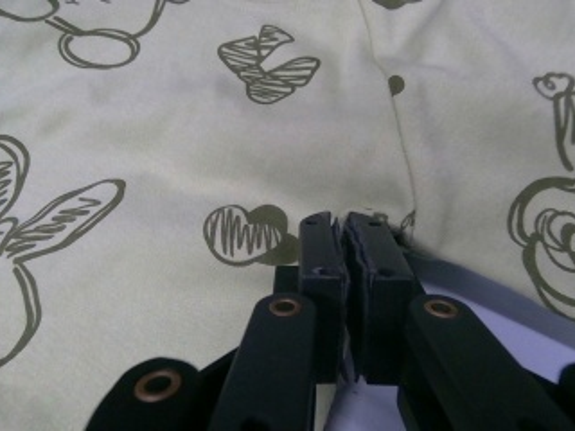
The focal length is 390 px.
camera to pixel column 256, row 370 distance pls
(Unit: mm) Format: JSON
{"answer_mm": 56}
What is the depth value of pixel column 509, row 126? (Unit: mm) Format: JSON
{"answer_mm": 114}
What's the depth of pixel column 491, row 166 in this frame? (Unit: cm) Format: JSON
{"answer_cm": 11.0}
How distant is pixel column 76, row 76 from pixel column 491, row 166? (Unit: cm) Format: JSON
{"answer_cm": 16.0}
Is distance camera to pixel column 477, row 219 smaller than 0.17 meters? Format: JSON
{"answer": true}
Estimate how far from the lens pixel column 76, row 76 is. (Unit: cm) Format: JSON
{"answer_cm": 16.2}
